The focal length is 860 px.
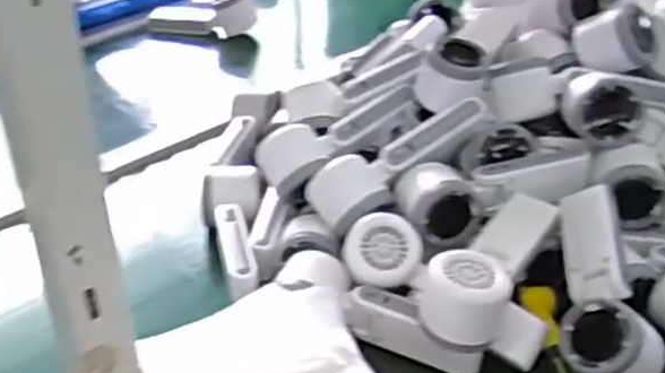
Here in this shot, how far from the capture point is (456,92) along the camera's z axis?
0.78 metres

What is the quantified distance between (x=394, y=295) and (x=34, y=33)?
34.9 cm

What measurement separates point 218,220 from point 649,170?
364 millimetres

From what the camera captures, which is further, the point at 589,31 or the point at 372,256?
the point at 589,31

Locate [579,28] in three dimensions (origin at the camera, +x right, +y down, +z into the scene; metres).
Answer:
(0.229, -0.147, 0.822)

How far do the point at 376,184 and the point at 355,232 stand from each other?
0.06 meters

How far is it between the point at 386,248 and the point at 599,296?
0.16 m

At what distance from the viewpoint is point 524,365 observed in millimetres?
653

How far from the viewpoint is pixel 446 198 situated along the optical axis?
0.71m

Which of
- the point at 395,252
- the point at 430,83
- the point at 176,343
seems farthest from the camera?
the point at 430,83

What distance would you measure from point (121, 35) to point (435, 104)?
0.64 meters

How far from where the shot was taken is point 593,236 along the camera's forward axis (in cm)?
68.5

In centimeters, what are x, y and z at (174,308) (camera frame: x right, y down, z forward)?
(-14.4, 11.1, 77.9)

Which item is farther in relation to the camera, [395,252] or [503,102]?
[503,102]

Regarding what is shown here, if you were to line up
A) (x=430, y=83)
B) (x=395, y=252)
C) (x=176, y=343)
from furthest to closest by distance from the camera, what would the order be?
(x=430, y=83) > (x=395, y=252) > (x=176, y=343)

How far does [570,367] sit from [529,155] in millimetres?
196

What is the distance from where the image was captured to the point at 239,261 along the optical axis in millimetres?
723

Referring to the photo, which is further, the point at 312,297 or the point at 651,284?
the point at 651,284

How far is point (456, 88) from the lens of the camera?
2.552 feet

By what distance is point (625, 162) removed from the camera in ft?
2.49

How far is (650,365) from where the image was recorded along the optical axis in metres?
0.62

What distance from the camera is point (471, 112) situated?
2.415 feet

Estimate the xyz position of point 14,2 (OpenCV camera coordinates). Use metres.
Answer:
(-0.157, -0.091, 0.414)
